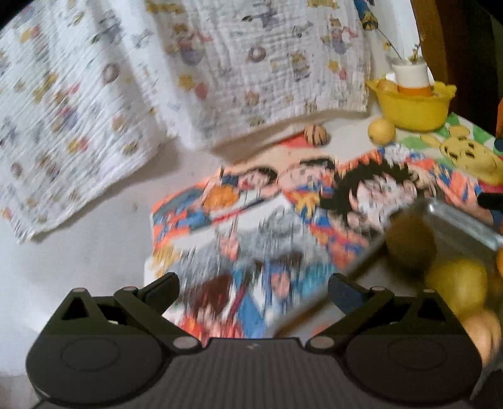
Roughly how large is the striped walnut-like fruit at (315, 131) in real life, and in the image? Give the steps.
Physical span ≈ 4.8 cm
Opposite edges: (313, 124), (320, 146)
Apparent span = sqrt((320 - 313)^2 + (146 - 124)^2) = 23 px
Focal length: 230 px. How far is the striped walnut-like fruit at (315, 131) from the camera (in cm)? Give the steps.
Distance = focal length * physical span / apparent span = 230 * 4.8 / 23 = 48.0 cm
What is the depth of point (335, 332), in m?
0.063
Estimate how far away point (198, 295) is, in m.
0.278
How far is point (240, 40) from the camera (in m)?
0.331
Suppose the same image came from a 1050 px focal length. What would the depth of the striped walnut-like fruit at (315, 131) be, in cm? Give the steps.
Distance = focal length * physical span / apparent span = 1050 * 4.8 / 23 = 219.1 cm
